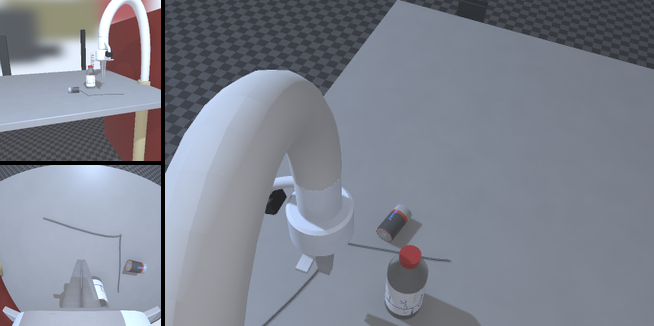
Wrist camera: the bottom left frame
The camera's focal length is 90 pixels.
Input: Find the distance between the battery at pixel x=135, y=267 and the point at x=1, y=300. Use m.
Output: 0.542 meters
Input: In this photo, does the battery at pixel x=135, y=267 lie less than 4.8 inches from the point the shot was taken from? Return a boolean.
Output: false
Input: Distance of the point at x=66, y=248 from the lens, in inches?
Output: 8.5 inches
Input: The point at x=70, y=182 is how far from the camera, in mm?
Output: 171 millimeters
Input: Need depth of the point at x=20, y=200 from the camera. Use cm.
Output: 18.0 centimeters
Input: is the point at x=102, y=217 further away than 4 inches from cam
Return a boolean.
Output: true
